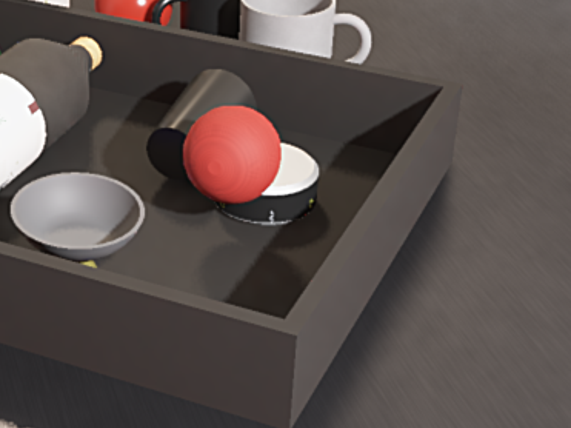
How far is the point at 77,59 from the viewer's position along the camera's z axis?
115.7 cm

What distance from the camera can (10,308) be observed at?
902 millimetres

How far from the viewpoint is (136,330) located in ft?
2.85

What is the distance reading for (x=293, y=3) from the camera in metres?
1.32

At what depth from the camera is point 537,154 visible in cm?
120.8

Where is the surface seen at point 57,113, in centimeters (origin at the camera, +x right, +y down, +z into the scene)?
(-19.0, -8.4, 111.0)

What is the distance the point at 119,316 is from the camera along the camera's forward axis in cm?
86.9

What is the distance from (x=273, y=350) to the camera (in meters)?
0.83

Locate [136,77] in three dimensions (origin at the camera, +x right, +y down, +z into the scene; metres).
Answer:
(-0.139, -0.127, 1.248)

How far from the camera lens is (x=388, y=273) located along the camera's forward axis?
1.03m

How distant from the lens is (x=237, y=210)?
106.6cm

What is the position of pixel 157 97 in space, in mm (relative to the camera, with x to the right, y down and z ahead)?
(-119, -109, 1250)
